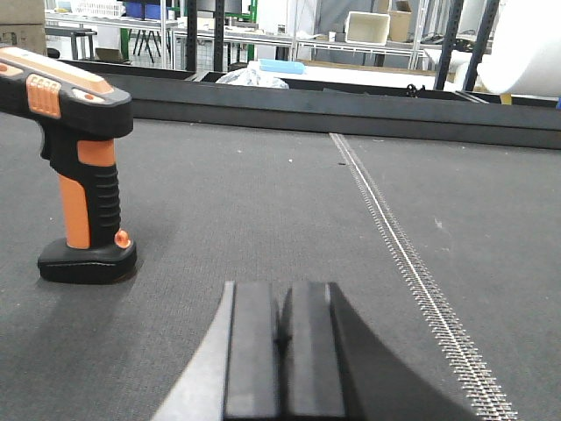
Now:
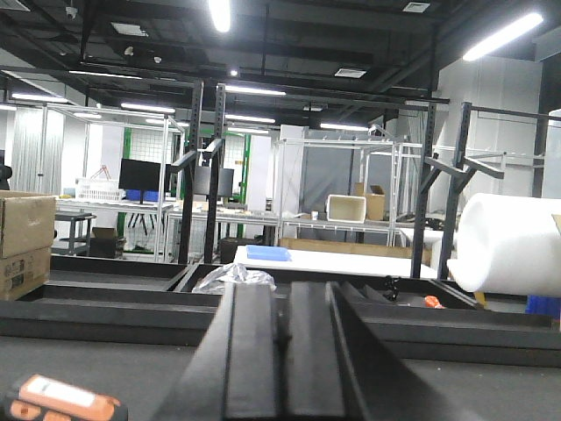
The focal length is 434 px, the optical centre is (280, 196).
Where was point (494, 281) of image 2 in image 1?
[526, 81]
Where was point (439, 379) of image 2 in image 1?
[463, 153]
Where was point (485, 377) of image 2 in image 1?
[511, 155]
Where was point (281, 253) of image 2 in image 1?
[296, 67]
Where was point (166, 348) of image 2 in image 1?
[179, 124]
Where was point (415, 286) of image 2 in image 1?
[438, 95]
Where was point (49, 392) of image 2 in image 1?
[33, 67]
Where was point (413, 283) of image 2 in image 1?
[435, 93]
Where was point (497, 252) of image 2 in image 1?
[539, 45]
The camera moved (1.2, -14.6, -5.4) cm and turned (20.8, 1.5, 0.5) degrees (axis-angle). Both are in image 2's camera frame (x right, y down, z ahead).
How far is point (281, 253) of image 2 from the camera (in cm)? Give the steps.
In image 1: (296, 67)
Lens distortion: small
With the camera's turn undone = (296, 67) rotated by (-20.8, -1.5, -0.5) degrees = (284, 228)
Shift in y = 228 - 253 = -25 px
Pixels from centre = 228 - 196 = 32 px
Depth = (focal length · move down - pixels from centre · move ahead) / shift = (434 · (-14.6) - 32 · (-5.4)) / (-25) = (-6336.4 - (-172.8)) / (-25) = -6163.6 / (-25) = 246.5 cm
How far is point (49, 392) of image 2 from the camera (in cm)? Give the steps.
In image 1: (33, 67)
Lens distortion: small
With the camera's turn undone = (33, 67) rotated by (-20.8, -1.5, -0.5) degrees = (27, 230)
Shift in y = 230 - 392 = -162 px
Pixels from centre = 230 - 196 = 34 px
Depth = (focal length · move down - pixels from centre · move ahead) / shift = (434 · (-14.6) - 34 · (-5.4)) / (-162) = (-6336.4 - (-183.6)) / (-162) = -6152.8 / (-162) = 38.0 cm
